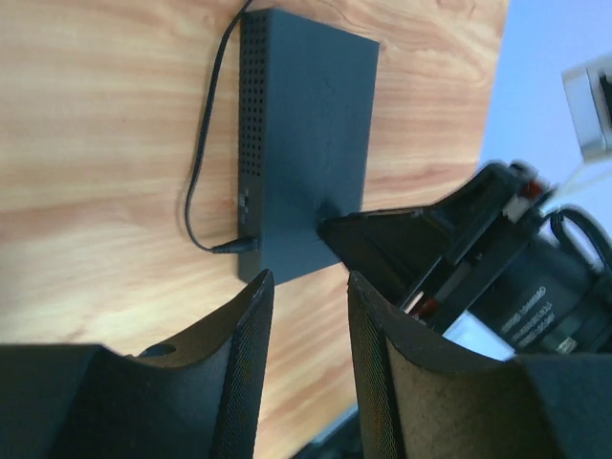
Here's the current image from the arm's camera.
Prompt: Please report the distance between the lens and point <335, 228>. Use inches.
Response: 9.3

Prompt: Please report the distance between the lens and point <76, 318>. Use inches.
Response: 7.1

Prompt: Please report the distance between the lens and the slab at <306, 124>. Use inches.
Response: 8.8

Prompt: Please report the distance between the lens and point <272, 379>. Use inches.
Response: 11.9

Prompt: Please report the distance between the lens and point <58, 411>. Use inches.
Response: 1.2

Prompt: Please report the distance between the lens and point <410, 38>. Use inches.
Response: 12.8

